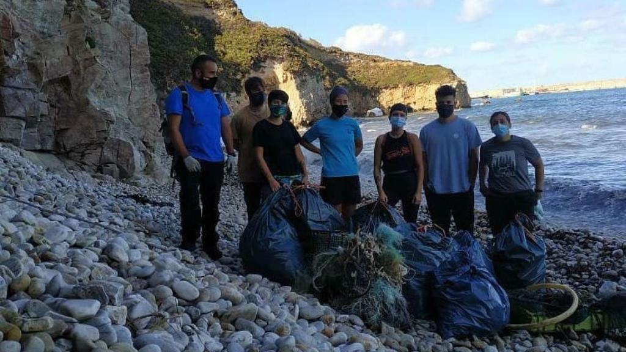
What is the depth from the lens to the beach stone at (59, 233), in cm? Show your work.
Opposite edges: (43, 233), (72, 233)
Physical size across the view ≈ 18.1 cm
Size in pixels = 72 - 43 = 29 px
Focal length ≈ 500 px
Depth = focal length * physical size / size in pixels = 500 * 18.1 / 29 = 312.1 cm
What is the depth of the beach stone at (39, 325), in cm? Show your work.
Opposite edges: (20, 326), (53, 322)
Physical size across the view ≈ 12.5 cm
Size in pixels = sqrt((53 - 20)^2 + (326 - 322)^2) = 33 px
Depth = focal length * physical size / size in pixels = 500 * 12.5 / 33 = 189.4 cm
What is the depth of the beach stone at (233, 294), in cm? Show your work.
Opposite edges: (220, 287), (244, 299)
Physical size across the view ≈ 15.9 cm
Size in pixels = sqrt((244 - 220)^2 + (299 - 287)^2) = 27 px
Depth = focal length * physical size / size in pixels = 500 * 15.9 / 27 = 294.4 cm
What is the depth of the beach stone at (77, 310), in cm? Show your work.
Opposite edges: (58, 307), (100, 307)
Physical size across the view ≈ 17.5 cm
Size in pixels = 100 - 58 = 42 px
Depth = focal length * physical size / size in pixels = 500 * 17.5 / 42 = 208.3 cm
